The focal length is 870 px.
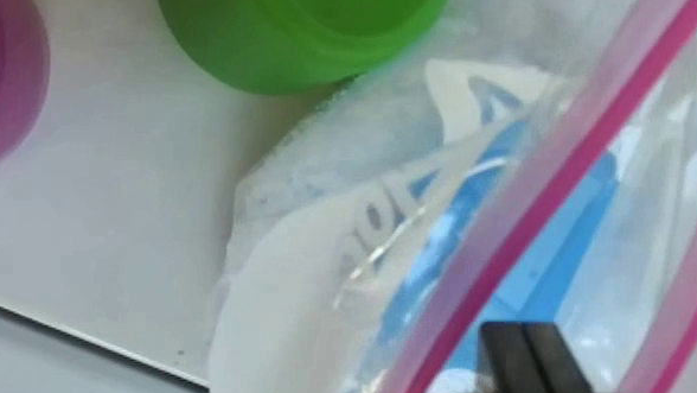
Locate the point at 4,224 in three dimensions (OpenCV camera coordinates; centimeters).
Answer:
(-11.0, 0.9, 28.0)

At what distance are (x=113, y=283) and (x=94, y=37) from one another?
0.08 metres

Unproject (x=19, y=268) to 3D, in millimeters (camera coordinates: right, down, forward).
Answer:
(-107, 24, 284)

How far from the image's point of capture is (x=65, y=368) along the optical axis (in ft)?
0.96

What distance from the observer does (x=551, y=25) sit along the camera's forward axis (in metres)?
0.34

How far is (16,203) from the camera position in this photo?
0.921 feet

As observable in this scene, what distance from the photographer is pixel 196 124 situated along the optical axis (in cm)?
29.7

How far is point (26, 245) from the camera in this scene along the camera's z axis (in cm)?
28.4

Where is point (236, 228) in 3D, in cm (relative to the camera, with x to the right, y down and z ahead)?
(-3.9, 1.1, 30.1)

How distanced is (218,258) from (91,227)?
0.04 meters

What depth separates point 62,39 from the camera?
0.28 meters

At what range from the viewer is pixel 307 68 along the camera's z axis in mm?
239

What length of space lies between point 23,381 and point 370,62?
161mm

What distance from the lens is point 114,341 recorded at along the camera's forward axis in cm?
29.8

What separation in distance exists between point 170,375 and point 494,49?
0.548 ft

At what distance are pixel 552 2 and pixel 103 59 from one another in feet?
0.55

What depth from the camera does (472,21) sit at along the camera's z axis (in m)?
0.33
